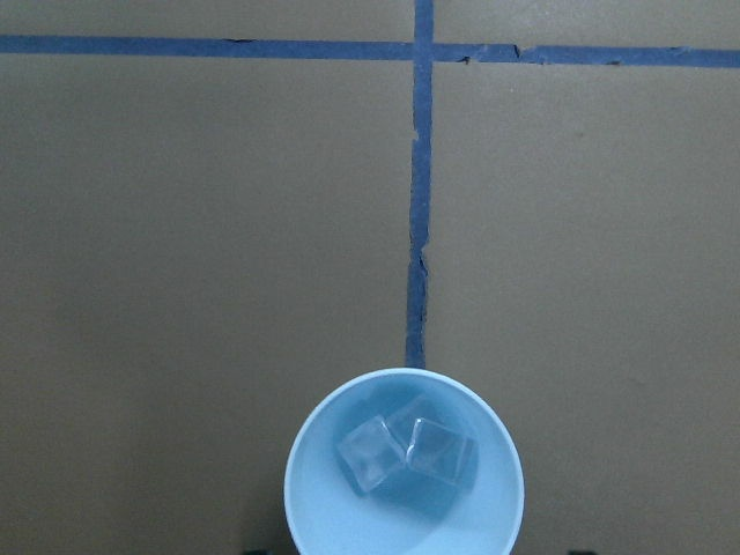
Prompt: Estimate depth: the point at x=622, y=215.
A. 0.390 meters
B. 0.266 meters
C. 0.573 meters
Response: B

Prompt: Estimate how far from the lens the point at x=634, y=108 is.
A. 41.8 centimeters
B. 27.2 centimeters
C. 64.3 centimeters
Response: B

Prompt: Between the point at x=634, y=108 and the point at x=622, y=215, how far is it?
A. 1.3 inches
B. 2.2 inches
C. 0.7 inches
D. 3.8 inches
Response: B

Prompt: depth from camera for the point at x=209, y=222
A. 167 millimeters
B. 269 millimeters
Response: B

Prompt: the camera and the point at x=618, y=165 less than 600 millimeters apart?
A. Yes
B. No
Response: A

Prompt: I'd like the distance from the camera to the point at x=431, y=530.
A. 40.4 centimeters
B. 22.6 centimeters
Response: B

